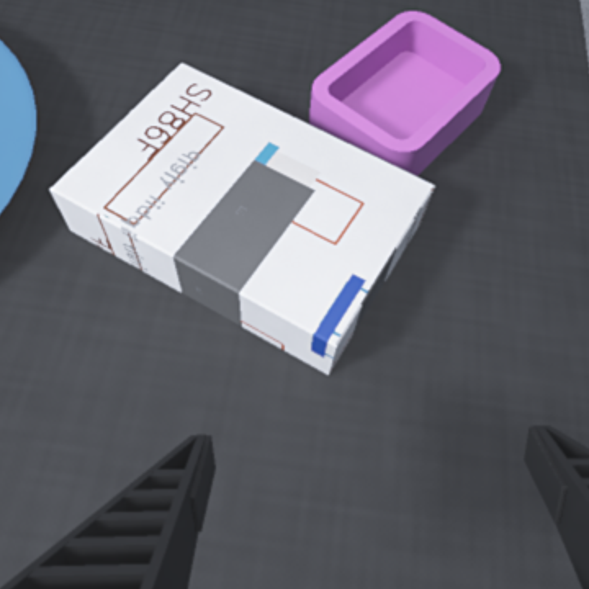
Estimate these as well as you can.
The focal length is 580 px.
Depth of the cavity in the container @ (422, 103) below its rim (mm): 18 millimetres
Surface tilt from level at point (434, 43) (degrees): 90 deg
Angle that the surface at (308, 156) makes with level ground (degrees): 0 deg
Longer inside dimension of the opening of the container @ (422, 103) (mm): 71 millimetres
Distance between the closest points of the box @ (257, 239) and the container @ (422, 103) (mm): 10 millimetres
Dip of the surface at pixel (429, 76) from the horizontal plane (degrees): 0 deg
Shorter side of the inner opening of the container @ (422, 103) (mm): 45 millimetres
